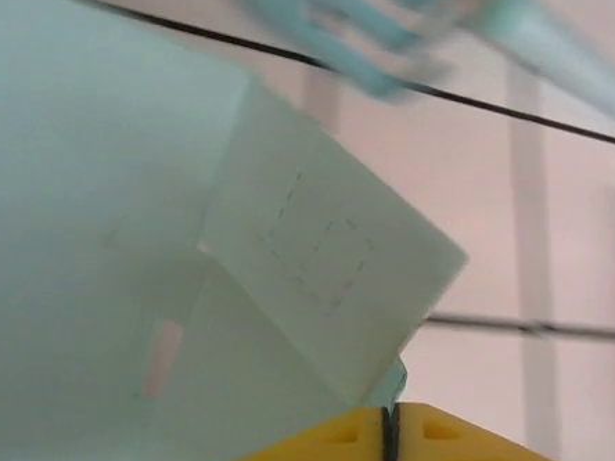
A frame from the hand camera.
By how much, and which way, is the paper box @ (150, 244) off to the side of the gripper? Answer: 3.0 in to the left, more or less.
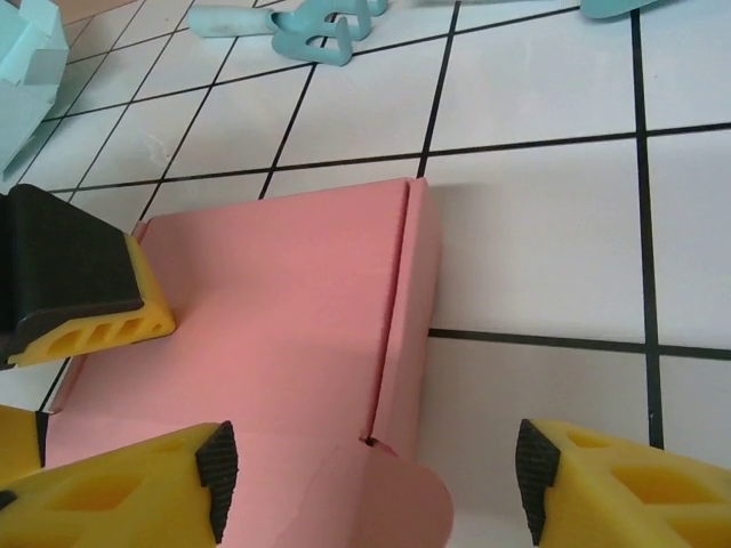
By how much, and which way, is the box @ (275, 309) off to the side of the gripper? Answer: 1.4 in to the left, more or less.
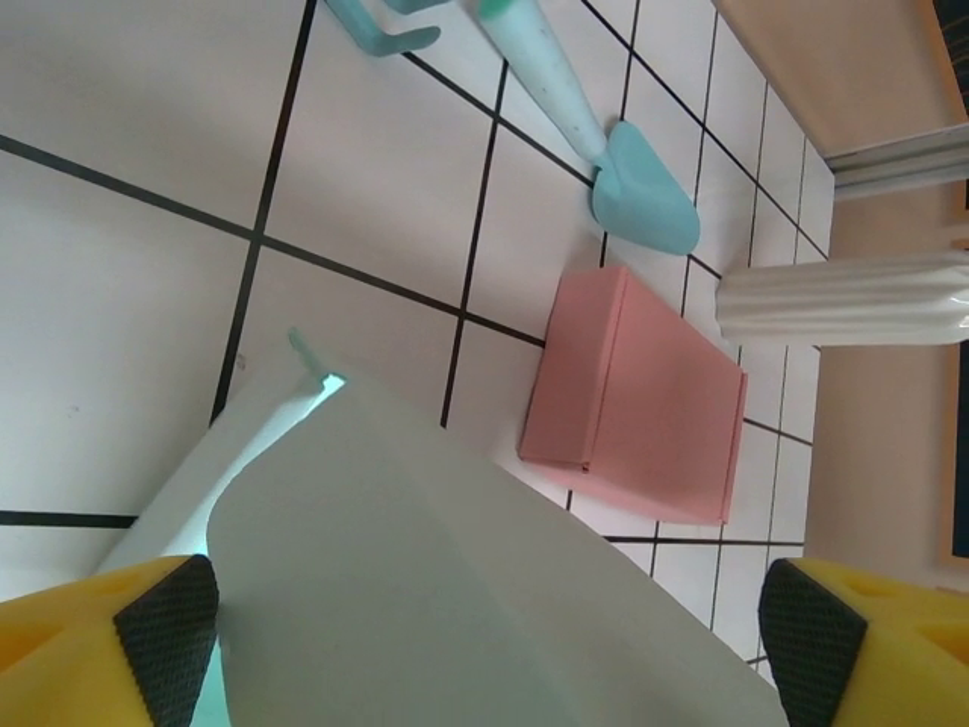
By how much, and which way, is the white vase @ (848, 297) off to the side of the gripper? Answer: 9.3 in to the right, more or less.
